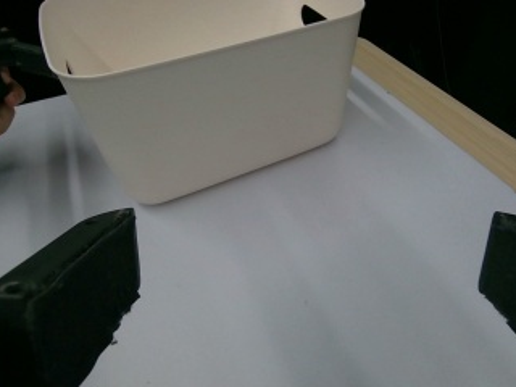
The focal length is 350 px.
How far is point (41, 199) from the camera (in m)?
0.357
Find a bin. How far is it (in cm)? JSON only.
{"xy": [207, 105], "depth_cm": 27.9}
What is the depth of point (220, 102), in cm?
28.2
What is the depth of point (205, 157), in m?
0.317
